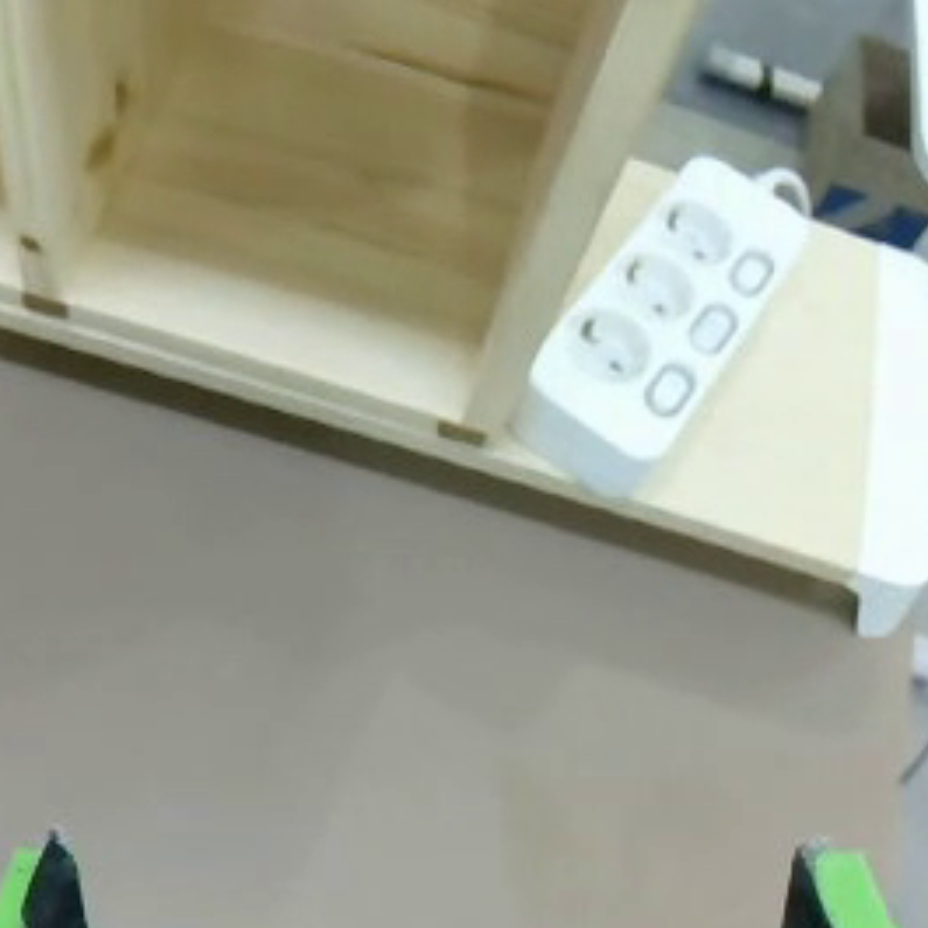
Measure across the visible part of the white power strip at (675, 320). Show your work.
Actual span ≈ 7.0 cm
Endpoints: (604, 270), (729, 359)
Apparent span = √((729 - 604)² + (359 - 270)²) = 153 px
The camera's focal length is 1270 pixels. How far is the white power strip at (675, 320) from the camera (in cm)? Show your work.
Depth = focal length × actual span / apparent span = 1270 × 7.0 / 153 = 58.1 cm
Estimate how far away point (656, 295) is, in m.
0.567
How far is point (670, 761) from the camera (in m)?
0.559
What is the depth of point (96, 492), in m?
0.572
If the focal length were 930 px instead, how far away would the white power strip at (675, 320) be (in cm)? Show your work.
Depth = focal length × actual span / apparent span = 930 × 7.0 / 153 = 42.5 cm
